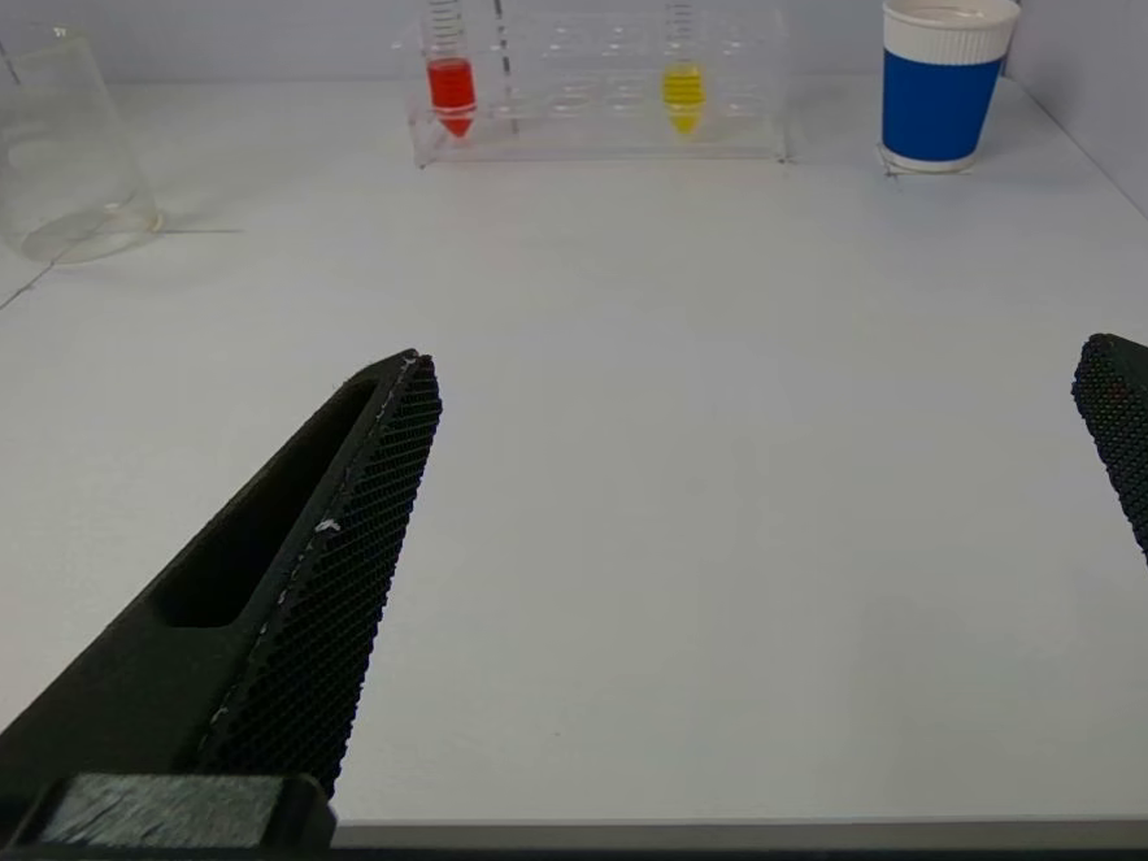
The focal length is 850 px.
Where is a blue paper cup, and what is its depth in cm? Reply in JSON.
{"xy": [948, 27], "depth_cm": 45.5}
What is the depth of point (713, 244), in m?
0.448
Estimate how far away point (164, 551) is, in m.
0.280
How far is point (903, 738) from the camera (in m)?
0.226
